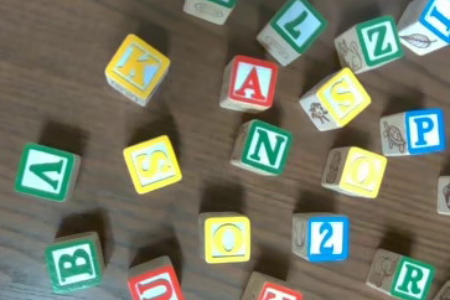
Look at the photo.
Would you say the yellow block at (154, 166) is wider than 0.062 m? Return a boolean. False
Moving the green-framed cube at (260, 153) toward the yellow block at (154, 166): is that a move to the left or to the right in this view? left
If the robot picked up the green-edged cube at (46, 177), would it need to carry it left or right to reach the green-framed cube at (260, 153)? right
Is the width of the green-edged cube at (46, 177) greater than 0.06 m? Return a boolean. False
